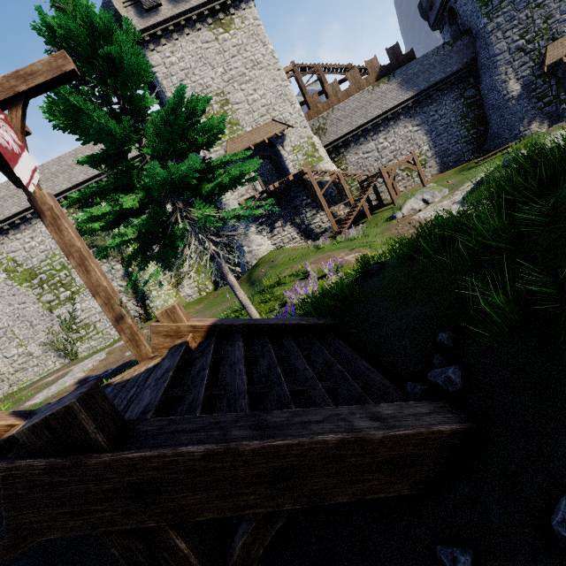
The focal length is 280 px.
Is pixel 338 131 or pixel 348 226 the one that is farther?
pixel 338 131

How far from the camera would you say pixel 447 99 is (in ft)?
85.4

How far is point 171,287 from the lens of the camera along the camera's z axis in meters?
26.9

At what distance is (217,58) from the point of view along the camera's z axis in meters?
22.8

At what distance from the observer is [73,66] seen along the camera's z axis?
16.7 ft

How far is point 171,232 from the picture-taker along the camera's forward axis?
324 inches

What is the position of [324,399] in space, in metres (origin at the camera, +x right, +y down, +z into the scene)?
(0.41, 1.15, 2.80)

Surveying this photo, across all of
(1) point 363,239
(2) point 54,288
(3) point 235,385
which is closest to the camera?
(3) point 235,385

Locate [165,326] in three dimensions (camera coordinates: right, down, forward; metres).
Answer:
(-1.89, 0.71, 4.57)

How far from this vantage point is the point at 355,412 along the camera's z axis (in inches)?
88.1

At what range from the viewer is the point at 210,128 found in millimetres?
7582

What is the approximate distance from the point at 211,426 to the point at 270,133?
25446 mm

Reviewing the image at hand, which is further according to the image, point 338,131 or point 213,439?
point 338,131

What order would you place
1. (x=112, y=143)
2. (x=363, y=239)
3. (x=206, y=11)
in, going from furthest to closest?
(x=206, y=11) → (x=363, y=239) → (x=112, y=143)

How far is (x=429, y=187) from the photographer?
62.6 feet

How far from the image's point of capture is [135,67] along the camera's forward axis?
22.3 ft

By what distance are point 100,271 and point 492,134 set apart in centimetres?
3272

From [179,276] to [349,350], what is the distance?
2562 cm

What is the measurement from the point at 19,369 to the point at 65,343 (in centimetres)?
459

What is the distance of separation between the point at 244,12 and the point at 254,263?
20.1 m

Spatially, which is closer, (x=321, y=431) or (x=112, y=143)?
(x=321, y=431)

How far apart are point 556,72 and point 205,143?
3041 cm

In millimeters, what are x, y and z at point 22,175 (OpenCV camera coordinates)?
(-3908, -1612, 4246)
